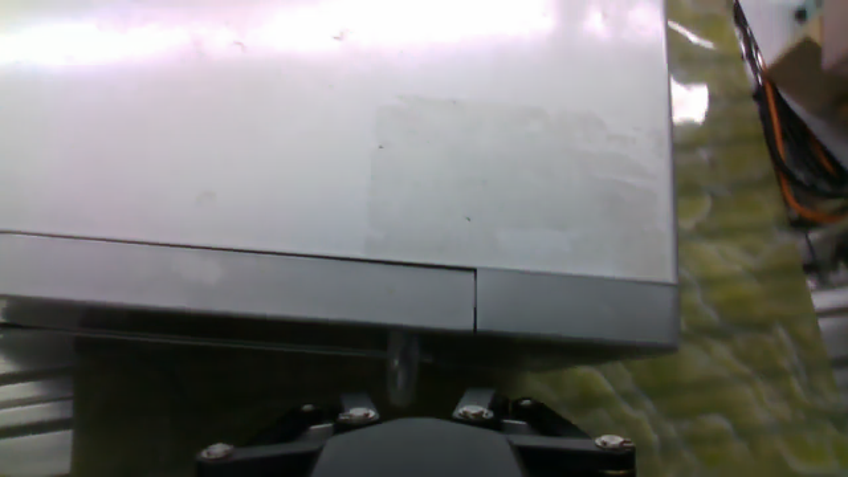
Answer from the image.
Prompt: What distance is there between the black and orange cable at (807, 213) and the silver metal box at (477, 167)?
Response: 16.6 in

